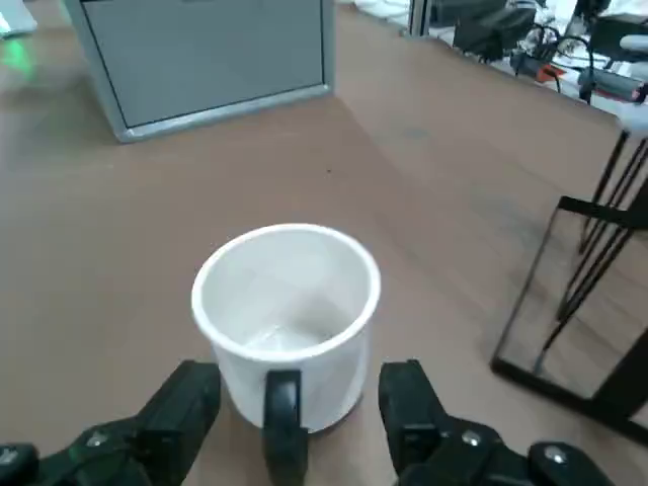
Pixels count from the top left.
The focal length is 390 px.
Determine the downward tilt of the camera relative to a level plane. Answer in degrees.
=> 40
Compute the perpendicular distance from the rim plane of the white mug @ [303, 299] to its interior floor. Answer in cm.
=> 8.1
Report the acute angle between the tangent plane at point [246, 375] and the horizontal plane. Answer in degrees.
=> 88
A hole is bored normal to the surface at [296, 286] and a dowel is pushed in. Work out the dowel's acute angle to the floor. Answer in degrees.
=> 7
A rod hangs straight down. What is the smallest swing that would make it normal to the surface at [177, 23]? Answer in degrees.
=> 89
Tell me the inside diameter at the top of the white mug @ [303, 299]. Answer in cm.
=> 8.7
